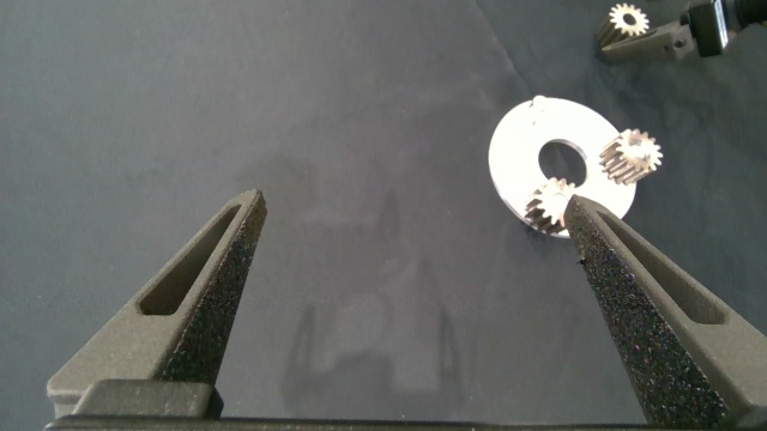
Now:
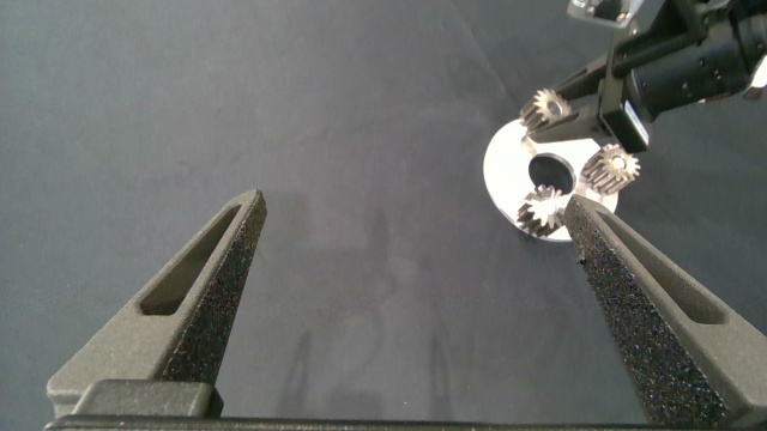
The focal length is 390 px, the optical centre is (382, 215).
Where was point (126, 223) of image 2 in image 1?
[100, 226]
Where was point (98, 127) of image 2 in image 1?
[66, 119]
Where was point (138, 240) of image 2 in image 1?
[113, 244]
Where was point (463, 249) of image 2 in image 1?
[466, 248]
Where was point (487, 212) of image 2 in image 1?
[492, 206]
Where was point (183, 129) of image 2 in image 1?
[159, 120]
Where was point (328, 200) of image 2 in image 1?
[319, 196]
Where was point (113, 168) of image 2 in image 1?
[83, 165]
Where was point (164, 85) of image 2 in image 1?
[137, 70]
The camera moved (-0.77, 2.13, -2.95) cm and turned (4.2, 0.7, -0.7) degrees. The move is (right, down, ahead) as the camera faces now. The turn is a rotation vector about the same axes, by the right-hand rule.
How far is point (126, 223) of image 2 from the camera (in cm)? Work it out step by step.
Match in image 1: (100, 226)
Lens distortion: small
Without the rotation = (100, 226) rotated by (-4.2, -0.7, 0.7) degrees = (91, 251)
Shift in x = 91 - 126 = -35 px
Pixels from centre = 91 - 382 = -291 px
Depth = (focal length * move right - pixels from centre * move ahead) / shift = (390 * (-0.77) - (-291) * (-2.95)) / (-35) = (-300.3 - 858.45) / (-35) = -1158.75 / (-35) = 33.1 cm
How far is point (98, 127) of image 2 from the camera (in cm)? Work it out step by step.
Match in image 1: (66, 119)
Lens distortion: small
Without the rotation = (66, 119) rotated by (-4.2, -0.7, 0.7) degrees = (64, 144)
Shift in x = 64 - 98 = -34 px
Pixels from centre = 64 - 382 = -318 px
Depth = (focal length * move right - pixels from centre * move ahead) / shift = (390 * (-0.77) - (-318) * (-2.95)) / (-34) = (-300.3 - 938.1) / (-34) = -1238.4 / (-34) = 36.4 cm
